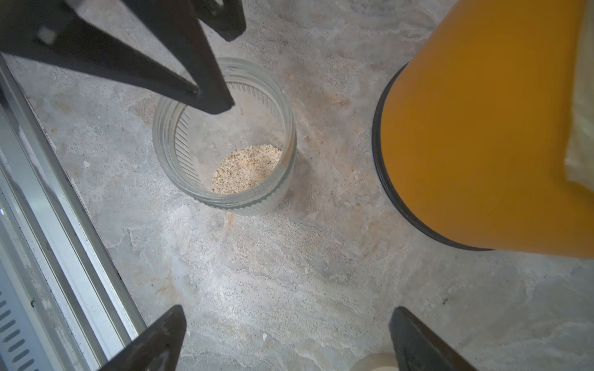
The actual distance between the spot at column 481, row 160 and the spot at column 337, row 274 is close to 16.2 centimeters.
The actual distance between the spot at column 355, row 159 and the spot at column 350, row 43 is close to 14.6 centimeters.
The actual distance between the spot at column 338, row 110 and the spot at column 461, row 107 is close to 14.2 centimeters.
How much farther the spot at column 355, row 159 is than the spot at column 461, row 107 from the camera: 11.7 centimeters.
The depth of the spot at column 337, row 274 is 23.8 centimeters.
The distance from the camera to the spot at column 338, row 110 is 26.1 centimeters.
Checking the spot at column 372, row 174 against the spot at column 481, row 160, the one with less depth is the spot at column 481, row 160.
